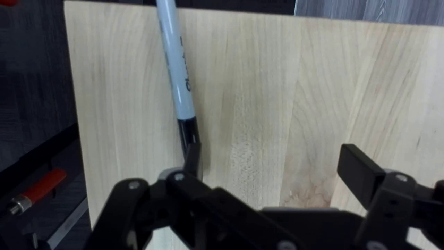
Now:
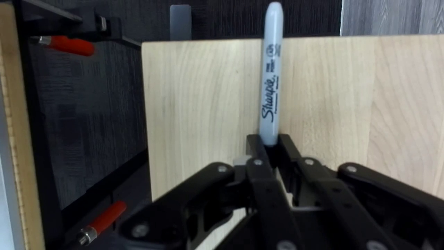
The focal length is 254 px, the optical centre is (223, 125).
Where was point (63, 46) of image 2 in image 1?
out of view
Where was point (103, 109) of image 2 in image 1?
[40, 68]
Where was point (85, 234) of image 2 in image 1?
[17, 203]
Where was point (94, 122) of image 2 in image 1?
[30, 82]
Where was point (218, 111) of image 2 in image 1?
[151, 82]
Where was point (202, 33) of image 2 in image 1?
out of view
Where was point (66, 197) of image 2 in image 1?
[1, 164]
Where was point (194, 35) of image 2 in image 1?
out of view
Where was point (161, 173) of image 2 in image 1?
[92, 143]
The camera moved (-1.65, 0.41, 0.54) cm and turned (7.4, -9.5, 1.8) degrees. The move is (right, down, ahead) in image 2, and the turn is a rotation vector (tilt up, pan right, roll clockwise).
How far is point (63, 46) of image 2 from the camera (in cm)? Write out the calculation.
In image 1: out of view, so can't triangulate
Estimated depth: about 29.8 cm
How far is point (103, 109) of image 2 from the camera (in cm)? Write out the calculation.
In image 1: (40, 68)
Lens distortion: small
Corrected for the turn = (40, 68) rotated by (-7.4, 9.5, -1.8) degrees = (99, 110)
Parallax in x = 99 - 103 = -4 px, too small to triangulate
Estimated depth: about 110.5 cm
